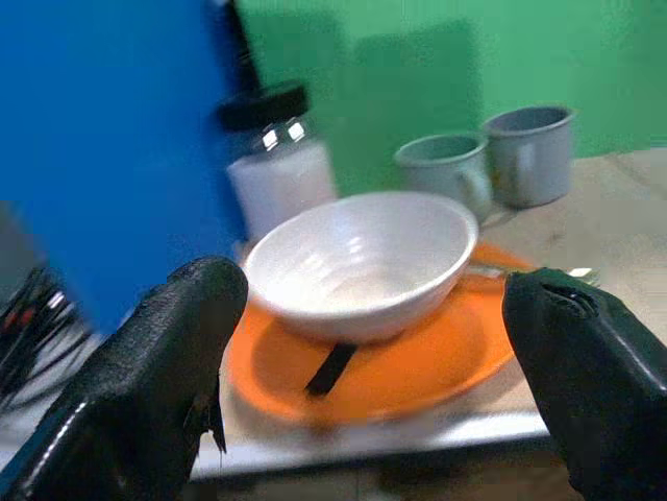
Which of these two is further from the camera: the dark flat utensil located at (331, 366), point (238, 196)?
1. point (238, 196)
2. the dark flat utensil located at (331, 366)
1
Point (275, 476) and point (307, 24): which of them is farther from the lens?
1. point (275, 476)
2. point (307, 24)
2
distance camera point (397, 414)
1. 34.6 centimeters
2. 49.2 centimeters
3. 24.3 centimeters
3
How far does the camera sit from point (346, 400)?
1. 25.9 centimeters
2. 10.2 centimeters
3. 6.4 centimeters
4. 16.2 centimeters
1
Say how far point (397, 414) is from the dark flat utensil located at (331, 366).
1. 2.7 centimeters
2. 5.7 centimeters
2
